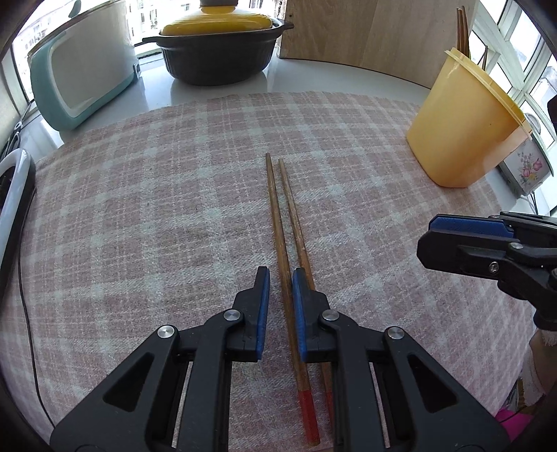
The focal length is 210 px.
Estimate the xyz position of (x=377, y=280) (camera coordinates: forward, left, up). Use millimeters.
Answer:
(138, -71, -44)

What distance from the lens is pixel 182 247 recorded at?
0.422ft

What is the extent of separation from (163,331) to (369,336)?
7.8 cm

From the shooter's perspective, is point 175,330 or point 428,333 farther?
point 428,333

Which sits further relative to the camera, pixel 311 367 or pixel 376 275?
pixel 376 275

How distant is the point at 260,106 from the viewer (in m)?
0.21

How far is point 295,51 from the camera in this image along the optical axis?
0.931 feet

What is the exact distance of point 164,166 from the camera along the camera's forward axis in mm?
154

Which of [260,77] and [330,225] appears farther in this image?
[260,77]

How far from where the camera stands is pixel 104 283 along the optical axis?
4.16 inches

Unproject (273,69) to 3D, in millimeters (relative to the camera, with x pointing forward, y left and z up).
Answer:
(262, 9, 224)

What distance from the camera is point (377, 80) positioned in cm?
32.1

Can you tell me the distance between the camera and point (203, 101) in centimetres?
19.9

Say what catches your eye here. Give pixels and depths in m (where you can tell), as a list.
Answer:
- wooden board [366, 31]
- checked cloth [156, 208]: 0.137 m
- yellow holder [459, 132]
- teal cooker [80, 70]

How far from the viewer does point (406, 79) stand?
1.236 feet

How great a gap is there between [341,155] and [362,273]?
0.11 m

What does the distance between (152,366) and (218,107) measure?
224 millimetres

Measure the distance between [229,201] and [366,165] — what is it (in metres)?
0.13
